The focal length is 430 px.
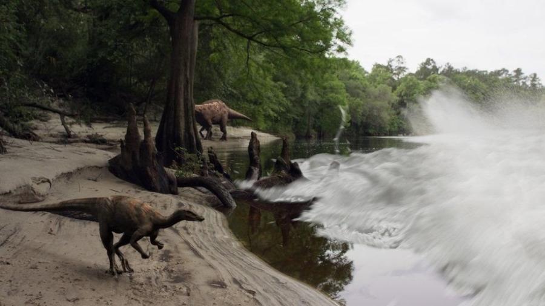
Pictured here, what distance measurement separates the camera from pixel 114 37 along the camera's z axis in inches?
886

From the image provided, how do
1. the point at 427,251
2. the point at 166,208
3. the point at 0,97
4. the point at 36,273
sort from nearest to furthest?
the point at 36,273 < the point at 427,251 < the point at 166,208 < the point at 0,97

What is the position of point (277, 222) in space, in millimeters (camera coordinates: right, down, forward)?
(82, 1121, 6836)

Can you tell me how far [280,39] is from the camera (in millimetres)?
15008

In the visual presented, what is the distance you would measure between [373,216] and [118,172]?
16.4 feet

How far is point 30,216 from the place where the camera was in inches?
180

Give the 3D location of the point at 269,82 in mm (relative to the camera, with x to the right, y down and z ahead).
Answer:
(-137, -3547, 21453)

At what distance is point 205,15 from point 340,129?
44105 millimetres

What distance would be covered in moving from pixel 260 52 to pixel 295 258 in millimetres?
14172

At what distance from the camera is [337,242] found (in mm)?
5695

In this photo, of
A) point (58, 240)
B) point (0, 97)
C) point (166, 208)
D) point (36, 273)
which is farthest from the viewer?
point (0, 97)

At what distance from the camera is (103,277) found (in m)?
3.45

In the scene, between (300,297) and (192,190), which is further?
(192,190)

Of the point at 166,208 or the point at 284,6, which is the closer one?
the point at 166,208

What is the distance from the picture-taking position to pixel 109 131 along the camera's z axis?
2009 centimetres

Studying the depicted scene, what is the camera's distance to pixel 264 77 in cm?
1953

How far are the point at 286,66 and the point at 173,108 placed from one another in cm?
527

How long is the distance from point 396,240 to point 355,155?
505 inches

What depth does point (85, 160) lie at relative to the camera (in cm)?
828

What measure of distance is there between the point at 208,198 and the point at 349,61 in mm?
9683

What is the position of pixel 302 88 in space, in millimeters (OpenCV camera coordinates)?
(3509, -7549, 49938)

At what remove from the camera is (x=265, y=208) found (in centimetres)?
799

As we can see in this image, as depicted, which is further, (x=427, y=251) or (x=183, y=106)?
(x=183, y=106)
